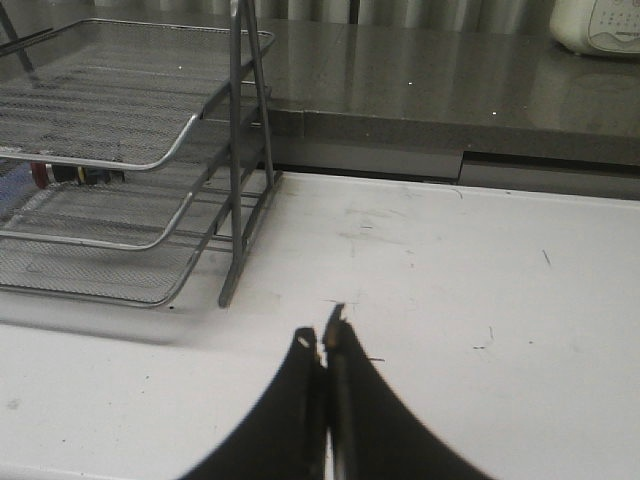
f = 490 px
### What's the depth of pixel 153,187 in this frame?
1: 136.9 cm
2: 62.6 cm
3: 299.3 cm
2

### Depth of pixel 62,302 from the viewer?
1: 47.2 cm
2: 22.8 cm
3: 97.6 cm
1

### Estimate how far from the lens pixel 39,277 is.
1: 28.9 cm
2: 49.3 cm
3: 84.0 cm
2

### Camera distance of pixel 210,250?
1: 28.9 cm
2: 15.2 cm
3: 55.1 cm
3

### I'm trying to tell which is farther from the camera, pixel 132,457 or pixel 247,363.
1: pixel 132,457
2: pixel 247,363
2

### Between pixel 39,277 and pixel 62,302, what's the distance?
1: 2.2 cm
2: 19.4 cm
3: 4.5 cm
4: 9.4 cm
3

### What's the straight distance from pixel 153,187 over to pixel 247,363?
1: 15.5 cm
2: 30.3 cm
2

